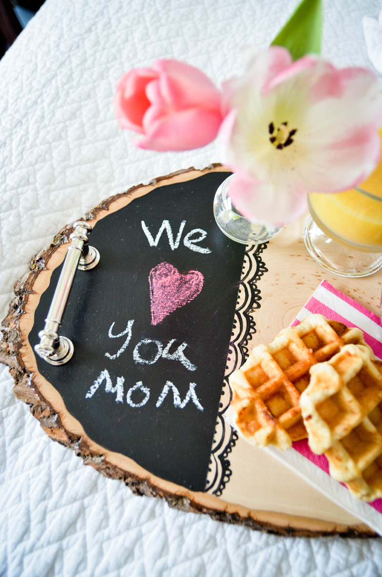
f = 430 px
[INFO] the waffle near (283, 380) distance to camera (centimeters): 27.9
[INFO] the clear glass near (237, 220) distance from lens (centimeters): 34.9
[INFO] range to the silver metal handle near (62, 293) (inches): 12.0
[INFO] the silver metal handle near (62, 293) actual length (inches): 4.2
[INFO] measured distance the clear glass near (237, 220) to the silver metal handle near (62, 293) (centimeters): 14.9
